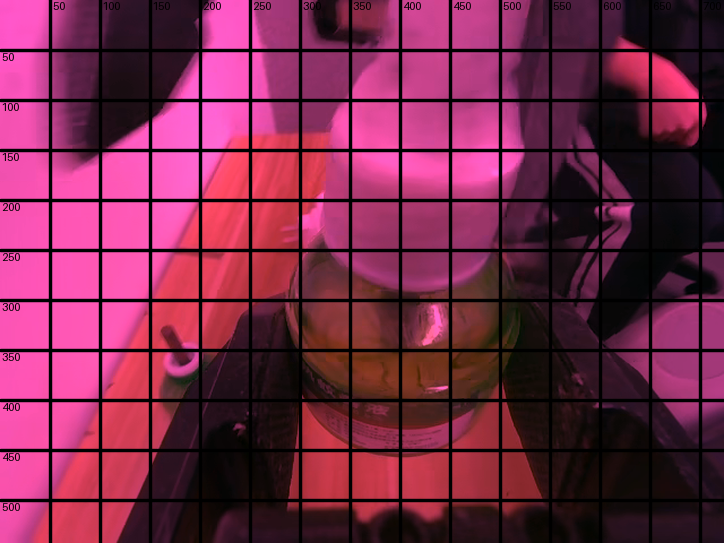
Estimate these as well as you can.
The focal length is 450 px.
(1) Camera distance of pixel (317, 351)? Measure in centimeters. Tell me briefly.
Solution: Its depth is about 7.2 centimeters.
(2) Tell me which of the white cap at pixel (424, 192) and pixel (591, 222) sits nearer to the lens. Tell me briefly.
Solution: The white cap at pixel (424, 192) is closer.
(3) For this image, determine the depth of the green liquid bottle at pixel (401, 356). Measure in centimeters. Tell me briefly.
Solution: The camera is 6.7 centimeters from the green liquid bottle at pixel (401, 356).
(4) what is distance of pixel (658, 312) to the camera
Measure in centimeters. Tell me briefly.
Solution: Somewhere near 33.0 centimeters.
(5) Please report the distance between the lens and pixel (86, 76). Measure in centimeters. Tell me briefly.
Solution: 6.7 centimeters, roughly.
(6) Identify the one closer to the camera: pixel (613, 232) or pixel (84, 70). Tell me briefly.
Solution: Pixel (84, 70) is nearer.
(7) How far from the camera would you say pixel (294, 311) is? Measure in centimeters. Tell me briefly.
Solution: I'd say 7.6 centimeters.
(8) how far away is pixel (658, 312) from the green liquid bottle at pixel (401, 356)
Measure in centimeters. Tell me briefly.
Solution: I'd say 34.2 centimeters.
